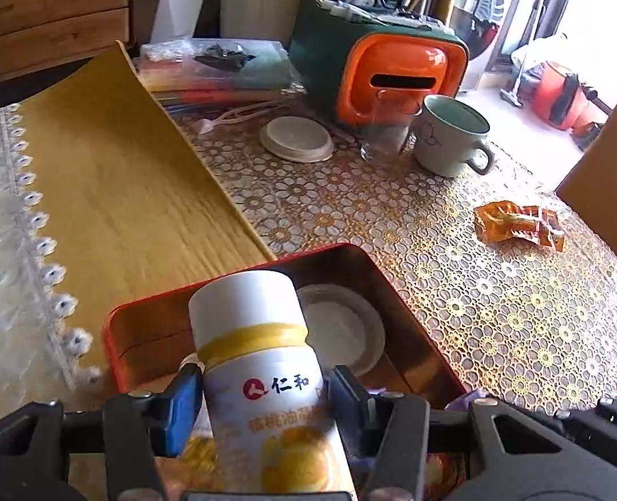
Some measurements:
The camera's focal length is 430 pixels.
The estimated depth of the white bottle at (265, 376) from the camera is 12.7 cm.
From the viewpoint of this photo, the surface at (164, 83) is 45.9 cm away.
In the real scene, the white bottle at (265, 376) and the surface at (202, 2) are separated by 176.6 cm, point to point.
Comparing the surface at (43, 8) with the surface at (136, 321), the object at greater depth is the surface at (43, 8).
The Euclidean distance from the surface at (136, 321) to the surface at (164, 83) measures 33.0 cm.
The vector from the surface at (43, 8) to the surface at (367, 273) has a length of 142.6 cm.
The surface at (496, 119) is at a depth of 197.8 cm.
